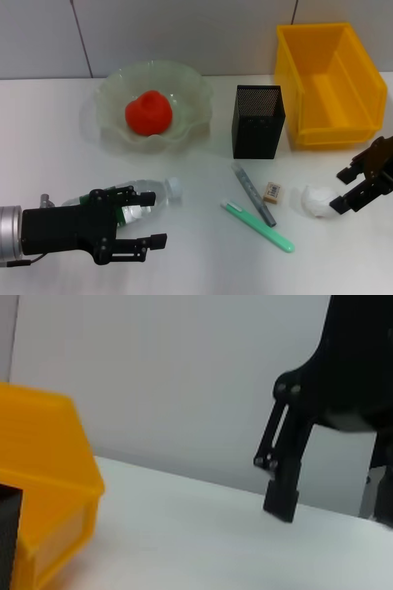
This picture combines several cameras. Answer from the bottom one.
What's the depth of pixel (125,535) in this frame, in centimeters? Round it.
67 centimeters
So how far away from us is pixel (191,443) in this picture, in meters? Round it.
0.88 meters
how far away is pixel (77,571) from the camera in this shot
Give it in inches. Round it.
23 inches
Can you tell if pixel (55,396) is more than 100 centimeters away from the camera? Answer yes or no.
no
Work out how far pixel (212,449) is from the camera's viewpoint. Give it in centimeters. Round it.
88 centimeters
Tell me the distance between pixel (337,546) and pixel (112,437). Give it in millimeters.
293 millimeters
